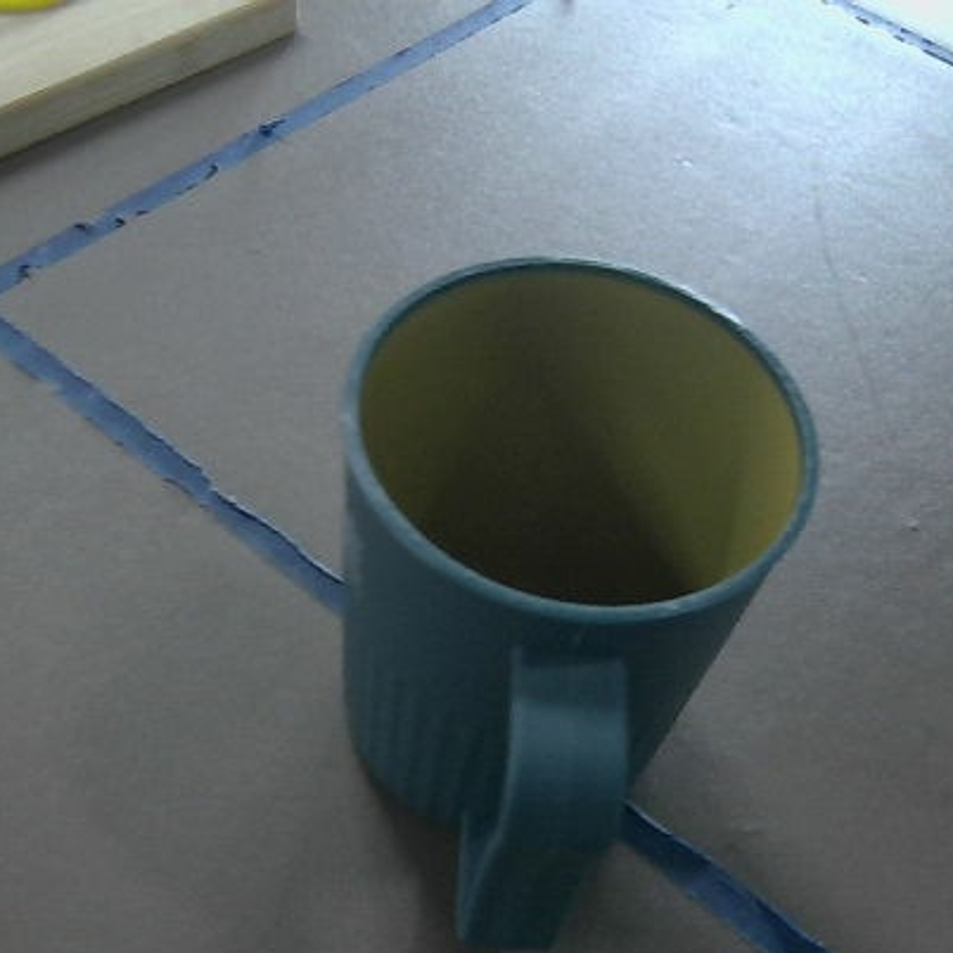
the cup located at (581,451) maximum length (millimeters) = 120
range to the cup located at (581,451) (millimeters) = 242
